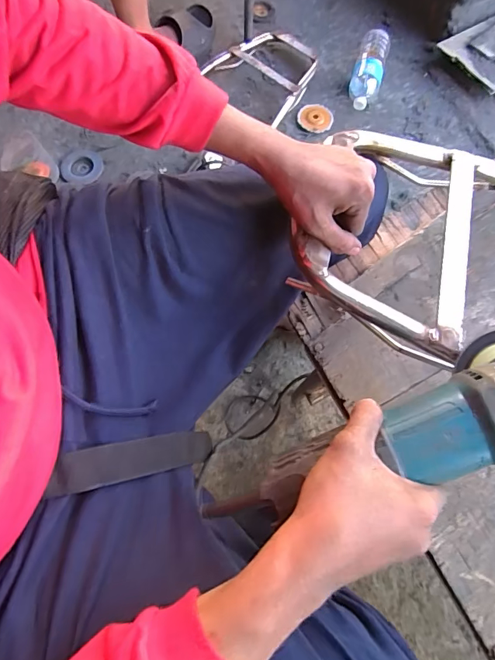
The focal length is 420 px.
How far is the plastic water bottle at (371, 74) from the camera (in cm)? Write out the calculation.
Opposite edges: (379, 28), (359, 110)
Physical size ~ 22.6 cm
Size in pixels = sqrt((379 - 359)**2 + (110 - 28)**2) = 84 px
Distance = focal length * physical size / size in pixels = 420 * 22.6 / 84 = 113.0 cm
